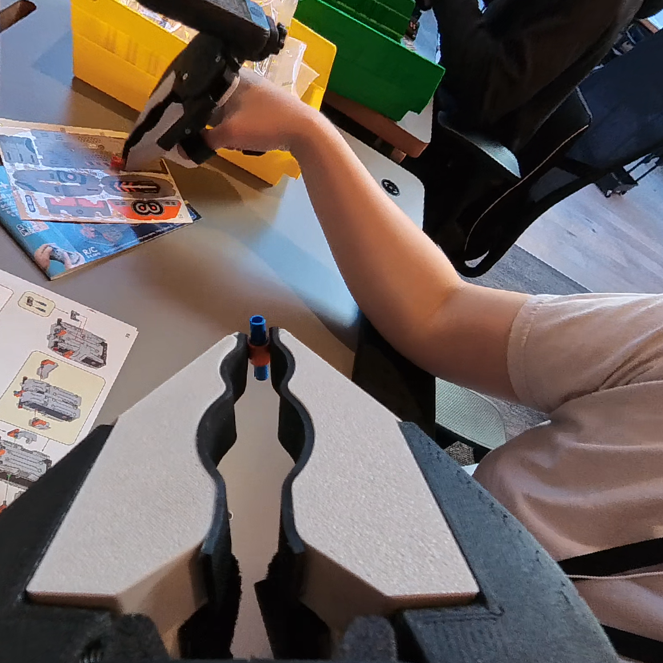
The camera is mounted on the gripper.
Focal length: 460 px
the spot at pixel column 21, row 344 depth (from camera) (m): 0.324
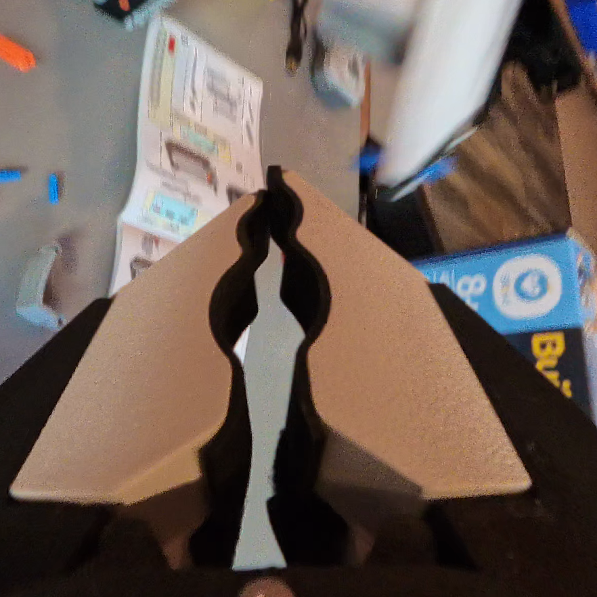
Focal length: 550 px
the spot at pixel column 396, row 504 depth (from camera) (m): 0.069
